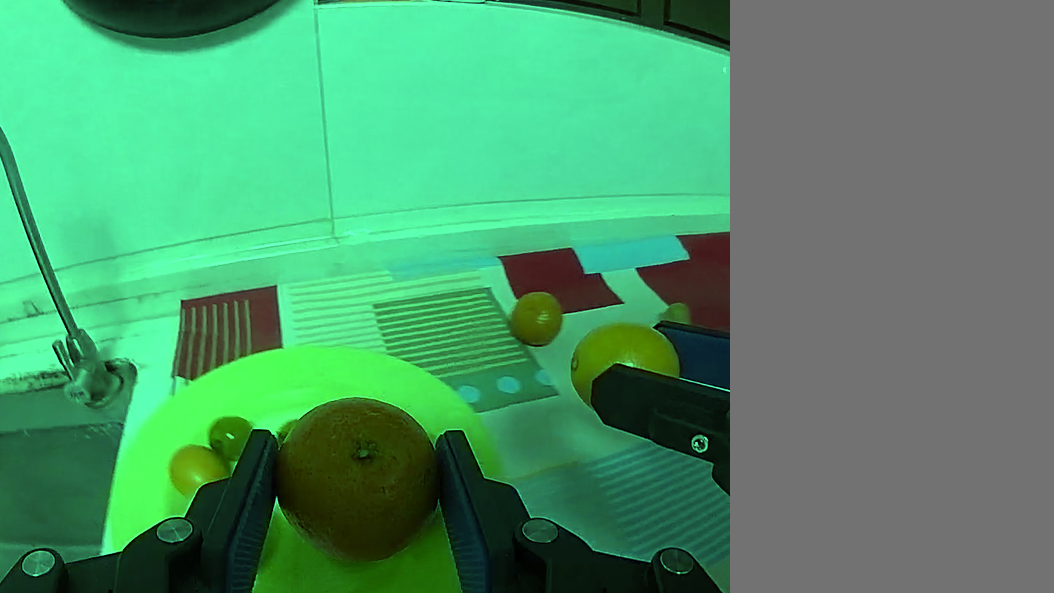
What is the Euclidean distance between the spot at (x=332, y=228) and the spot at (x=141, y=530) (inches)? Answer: Roughly 11.5 in in a straight line.
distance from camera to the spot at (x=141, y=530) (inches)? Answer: 8.3 in.
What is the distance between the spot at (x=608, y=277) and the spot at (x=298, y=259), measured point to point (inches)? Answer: I'd say 11.8 in.
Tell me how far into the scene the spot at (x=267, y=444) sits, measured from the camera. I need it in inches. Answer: Its depth is about 4.3 in.
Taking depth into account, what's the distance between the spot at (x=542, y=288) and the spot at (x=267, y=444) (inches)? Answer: 14.0 in
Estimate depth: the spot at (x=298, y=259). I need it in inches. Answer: Approximately 16.2 in.
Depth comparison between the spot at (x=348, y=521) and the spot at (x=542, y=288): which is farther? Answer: The spot at (x=542, y=288) is deeper.
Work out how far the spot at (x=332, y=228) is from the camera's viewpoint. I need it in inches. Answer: 16.5 in.
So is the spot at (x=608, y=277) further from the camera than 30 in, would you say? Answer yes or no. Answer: no
